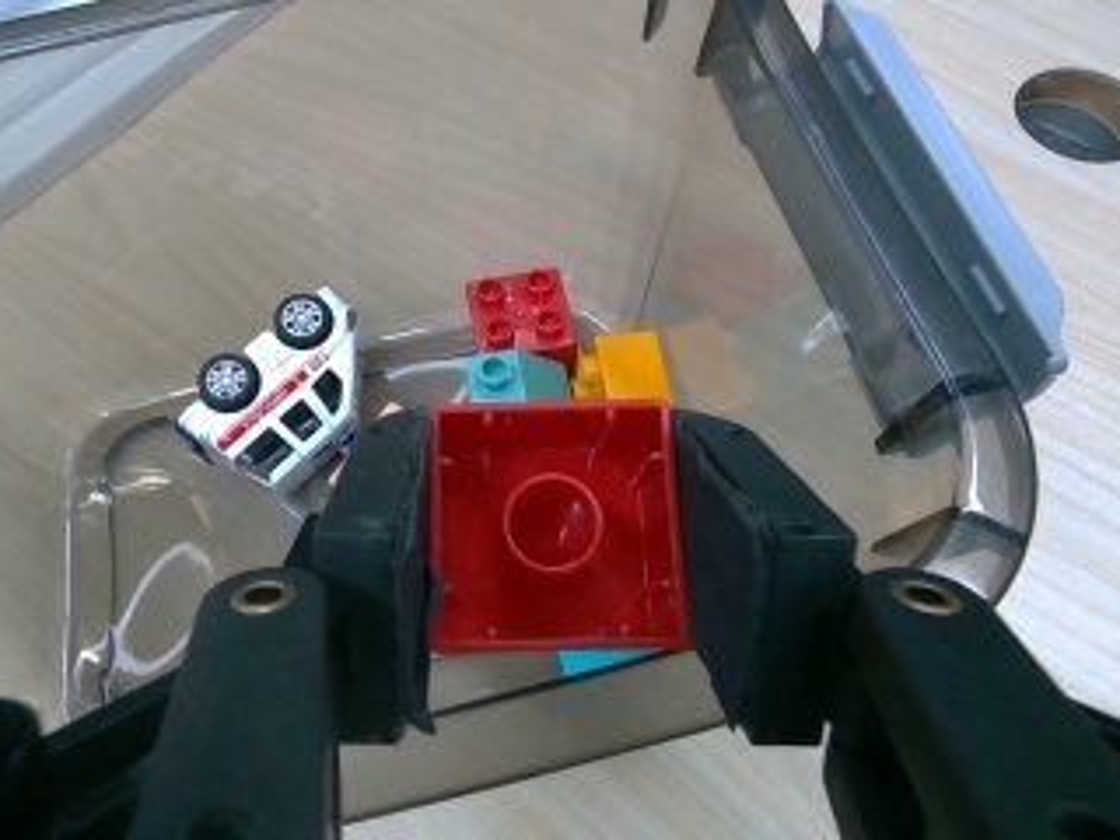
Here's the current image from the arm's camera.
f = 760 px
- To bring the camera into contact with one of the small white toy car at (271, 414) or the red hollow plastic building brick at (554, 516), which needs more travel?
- the small white toy car
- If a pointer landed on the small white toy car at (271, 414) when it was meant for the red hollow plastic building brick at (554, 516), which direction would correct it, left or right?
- right
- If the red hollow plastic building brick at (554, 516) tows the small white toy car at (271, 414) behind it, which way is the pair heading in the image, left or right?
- right
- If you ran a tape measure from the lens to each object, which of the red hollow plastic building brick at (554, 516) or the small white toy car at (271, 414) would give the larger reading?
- the small white toy car
